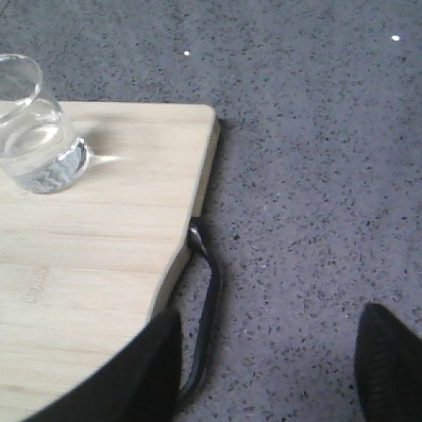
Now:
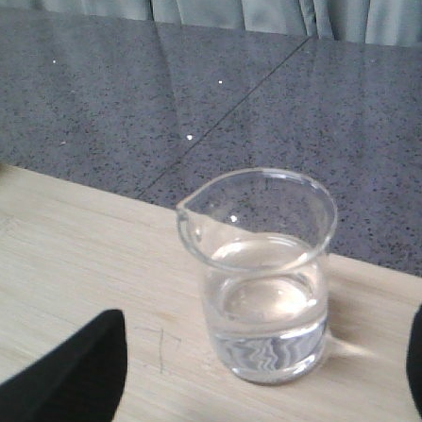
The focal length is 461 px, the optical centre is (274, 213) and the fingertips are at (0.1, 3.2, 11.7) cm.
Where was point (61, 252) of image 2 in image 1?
out of view
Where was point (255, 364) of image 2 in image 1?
[43, 181]
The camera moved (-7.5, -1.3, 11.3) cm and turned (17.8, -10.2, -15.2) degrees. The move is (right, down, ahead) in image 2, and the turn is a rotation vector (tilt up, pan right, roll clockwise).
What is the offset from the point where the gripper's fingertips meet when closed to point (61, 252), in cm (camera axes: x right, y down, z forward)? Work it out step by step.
In image 1: out of view, so can't triangulate
Depth by eye ≈ 21.7 cm
Right of the camera = (x − centre x) × depth ÷ focal length = (61 − 274) × 21.7 ÷ 461 = -10.0 cm
Down from the camera = (y − centre y) × depth ÷ focal length = (252 − 213) × 21.7 ÷ 461 = 1.8 cm
From the fingertips = (right, down, depth) − fingertips = (-10.0, 1.8, 21.7) − (0.1, 3.2, 11.7) = (-10.1, -1.4, 10.0) cm
Between the fingers? no
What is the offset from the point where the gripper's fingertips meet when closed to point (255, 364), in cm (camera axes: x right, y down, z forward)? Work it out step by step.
In image 1: (43, 181)
Lens distortion: small
Without the rotation = (43, 181) rotated by (-17.8, 10.2, 15.2) degrees = (133, 276)
Parallax in x = 133 − 255 = -122 px
Pixels from centre = 133 − 274 = -141 px
Depth = (focal length × move right − pixels from centre × move ahead) ÷ parallax = (461 × (-7.5) − (-141) × 11.3) ÷ (-122) = (-3457.5 − (-1593.3)) ÷ (-122) = -1864.2 ÷ (-122) = 15.3 cm
Right of the camera = (x − centre x) × depth ÷ focal length = (255 − 274) × 15.3 ÷ 461 = -0.6 cm
Down from the camera = (y − centre y) × depth ÷ focal length = (364 − 213) × 15.3 ÷ 461 = 5.0 cm
From the fingertips = (right, down, depth) − fingertips = (-0.6, 5.0, 15.3) − (0.1, 3.2, 11.7) = (-0.7, 1.8, 3.6) cm
Between the fingers? no
